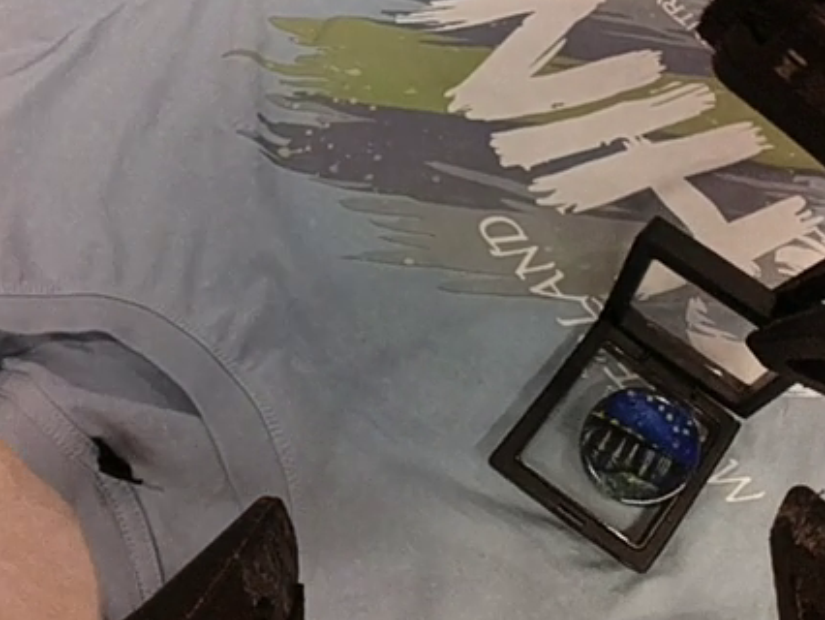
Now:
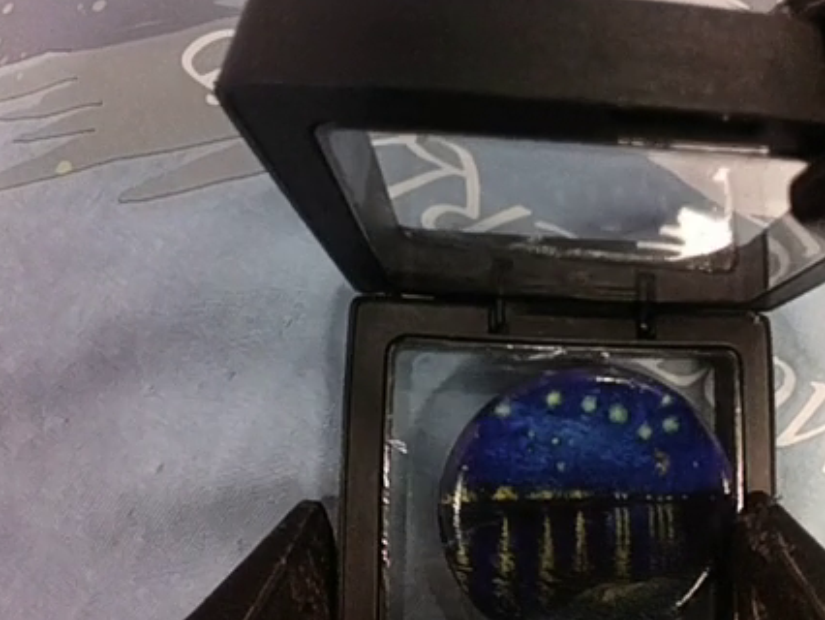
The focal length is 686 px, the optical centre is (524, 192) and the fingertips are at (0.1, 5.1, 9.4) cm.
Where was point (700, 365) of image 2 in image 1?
[704, 424]
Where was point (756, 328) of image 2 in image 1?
[733, 422]
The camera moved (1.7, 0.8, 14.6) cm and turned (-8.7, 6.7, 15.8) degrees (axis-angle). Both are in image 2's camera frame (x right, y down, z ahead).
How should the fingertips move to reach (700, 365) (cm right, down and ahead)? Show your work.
Same point in image 1: (704, 424)
Lens distortion: too large to triangulate
Depth ~ 10.7 cm
Right of the camera ~ 2.9 cm
Down from the camera ~ 2.8 cm
Offset = (right, down, depth) - fingertips = (2.9, 2.8, 10.7) - (0.1, 5.1, 9.4) = (2.8, -2.3, 1.3) cm
Between the fingers? no
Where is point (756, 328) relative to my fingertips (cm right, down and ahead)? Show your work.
Same point in image 1: (733, 422)
Lens distortion: too large to triangulate
Depth ~ 10.8 cm
Right of the camera ~ 3.8 cm
Down from the camera ~ 2.3 cm
Offset = (right, down, depth) - fingertips = (3.8, 2.3, 10.8) - (0.1, 5.1, 9.4) = (3.7, -2.8, 1.4) cm
Between the fingers? no
